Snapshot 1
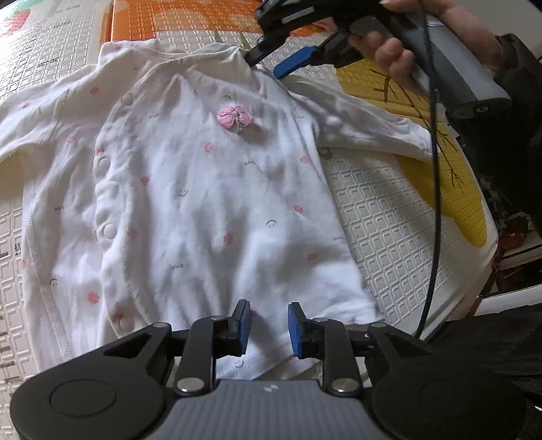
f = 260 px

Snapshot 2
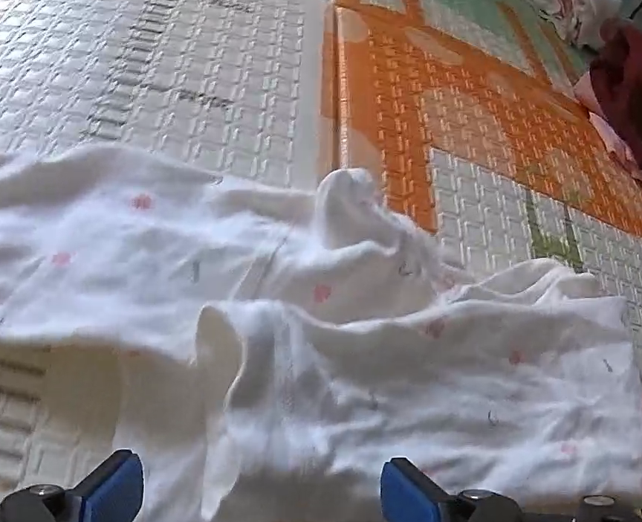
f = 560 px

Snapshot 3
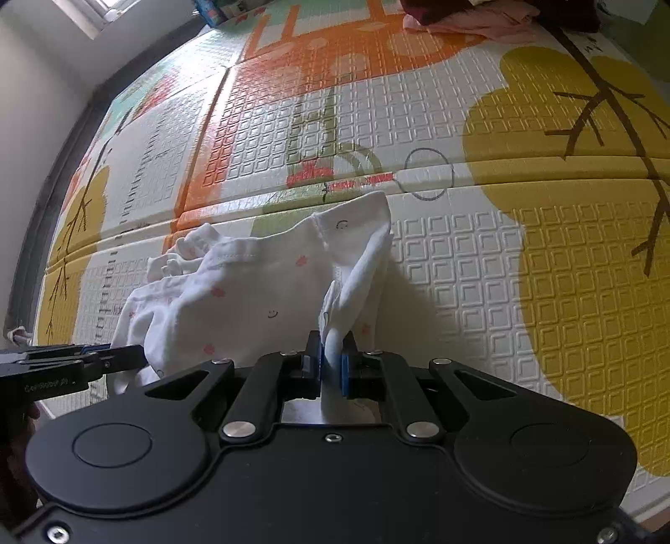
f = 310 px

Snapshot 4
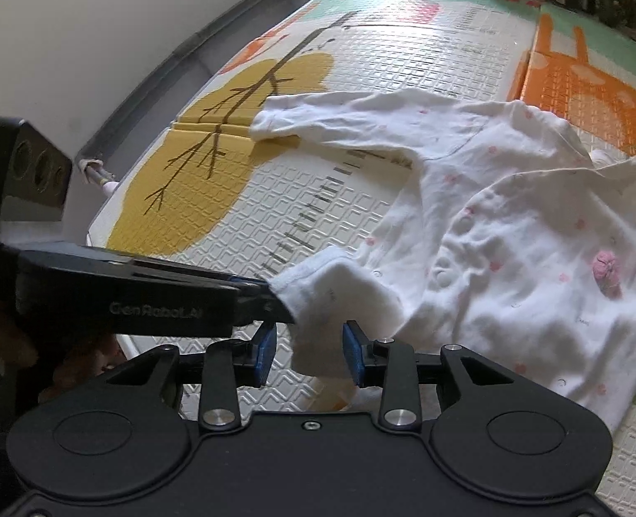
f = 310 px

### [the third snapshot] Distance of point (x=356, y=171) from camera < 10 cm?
no

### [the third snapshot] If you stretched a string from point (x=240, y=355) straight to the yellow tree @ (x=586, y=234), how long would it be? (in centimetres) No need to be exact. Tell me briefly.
24 cm or so.

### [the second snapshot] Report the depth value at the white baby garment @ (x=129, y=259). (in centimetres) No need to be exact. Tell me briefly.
20 cm, roughly.

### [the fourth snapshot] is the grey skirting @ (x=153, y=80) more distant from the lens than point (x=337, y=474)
yes

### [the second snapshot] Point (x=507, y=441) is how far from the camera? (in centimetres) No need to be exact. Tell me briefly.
21 cm.

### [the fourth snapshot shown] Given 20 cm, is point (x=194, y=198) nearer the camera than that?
no

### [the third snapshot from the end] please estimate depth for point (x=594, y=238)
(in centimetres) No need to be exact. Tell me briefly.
Somewhere near 36 cm.

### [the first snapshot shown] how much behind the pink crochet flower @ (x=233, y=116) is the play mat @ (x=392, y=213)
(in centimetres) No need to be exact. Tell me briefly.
Just about 6 cm.

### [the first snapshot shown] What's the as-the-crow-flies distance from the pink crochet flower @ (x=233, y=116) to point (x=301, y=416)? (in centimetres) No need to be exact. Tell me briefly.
Around 21 cm.

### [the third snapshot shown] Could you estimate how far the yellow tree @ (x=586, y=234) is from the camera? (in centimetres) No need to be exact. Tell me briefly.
Roughly 17 cm from the viewpoint.

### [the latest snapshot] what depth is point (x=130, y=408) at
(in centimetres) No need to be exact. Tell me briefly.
Around 5 cm.

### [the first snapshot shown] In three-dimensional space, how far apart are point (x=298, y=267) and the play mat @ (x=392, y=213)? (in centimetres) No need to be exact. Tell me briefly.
That's roughly 14 cm.

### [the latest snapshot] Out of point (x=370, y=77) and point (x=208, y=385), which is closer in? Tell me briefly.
Point (x=208, y=385) is nearer.

